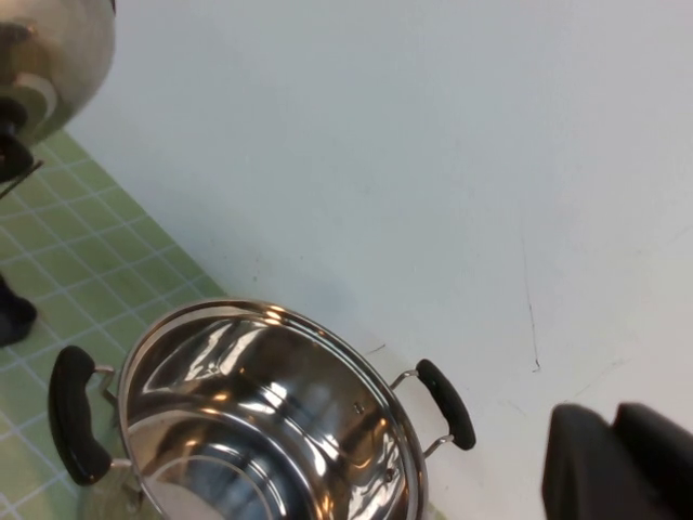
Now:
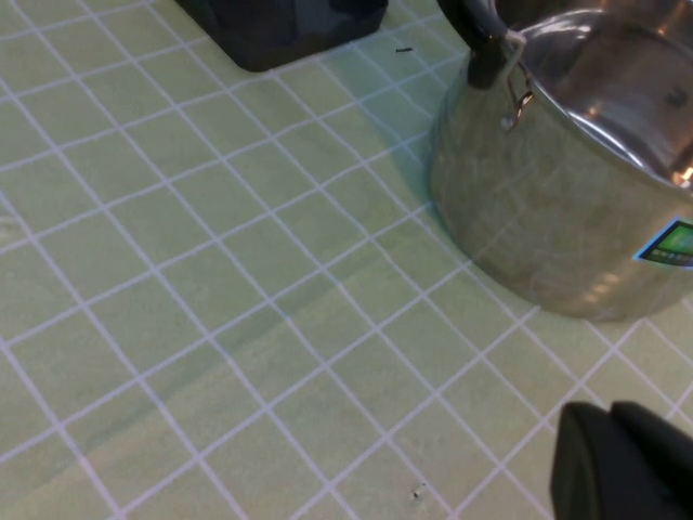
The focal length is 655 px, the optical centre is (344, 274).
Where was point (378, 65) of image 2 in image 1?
[45, 384]
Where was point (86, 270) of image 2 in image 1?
out of view
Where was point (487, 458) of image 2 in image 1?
out of view
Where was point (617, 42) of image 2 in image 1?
[264, 372]
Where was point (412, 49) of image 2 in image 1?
hidden
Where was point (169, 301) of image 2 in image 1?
out of view
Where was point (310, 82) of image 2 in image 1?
out of view
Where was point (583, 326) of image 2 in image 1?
out of view
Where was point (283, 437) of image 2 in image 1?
out of view
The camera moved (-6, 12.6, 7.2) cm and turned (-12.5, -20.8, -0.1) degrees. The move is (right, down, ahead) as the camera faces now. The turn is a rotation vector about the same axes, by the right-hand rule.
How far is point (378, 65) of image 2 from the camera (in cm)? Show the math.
In image 1: (45, 384)
Lens distortion: small
With the camera's turn undone = (45, 384) rotated by (12.5, 20.8, 0.1) degrees = (304, 235)
Disparity in y = 235 - 65 = 170 px
Pixels from centre = 235 - 274 = -39 px
Depth = (focal length × move down - pixels from centre × move ahead) / disparity = (655 × 12.6 - (-39) × 7.2) / 170 = (8253 - (-280.8)) / 170 = 8533.8 / 170 = 50.2 cm
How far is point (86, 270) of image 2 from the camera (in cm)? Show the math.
In image 1: out of view, so can't triangulate
Depth ≈ 34.5 cm
